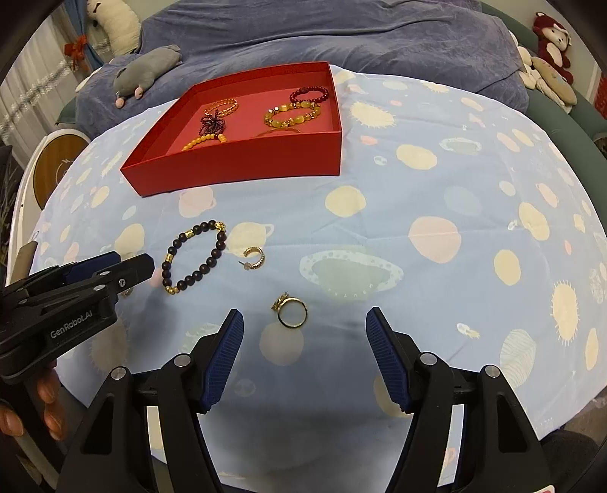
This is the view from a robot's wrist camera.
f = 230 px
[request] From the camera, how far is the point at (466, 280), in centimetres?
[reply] about 15.0 cm
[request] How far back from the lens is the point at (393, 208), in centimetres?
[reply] about 18.7 cm
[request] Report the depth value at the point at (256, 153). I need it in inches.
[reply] about 7.4 in
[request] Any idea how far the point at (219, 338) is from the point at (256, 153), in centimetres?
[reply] about 15.7 cm
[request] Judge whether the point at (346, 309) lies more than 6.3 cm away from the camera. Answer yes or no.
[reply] yes
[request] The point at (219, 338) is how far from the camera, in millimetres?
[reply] about 90 mm
